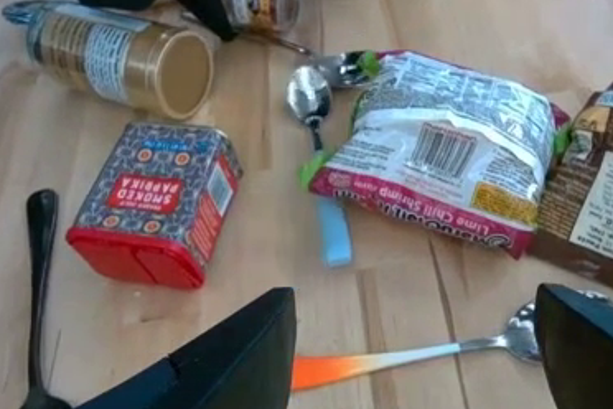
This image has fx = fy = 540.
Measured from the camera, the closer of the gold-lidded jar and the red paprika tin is the red paprika tin.
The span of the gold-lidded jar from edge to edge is 5.6cm.
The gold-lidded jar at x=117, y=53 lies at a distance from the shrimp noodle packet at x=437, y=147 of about 21.2cm.
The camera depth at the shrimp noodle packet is 28.1cm.
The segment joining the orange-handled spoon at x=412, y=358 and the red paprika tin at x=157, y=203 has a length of 15.5cm.
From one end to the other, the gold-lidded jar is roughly 12.5cm.
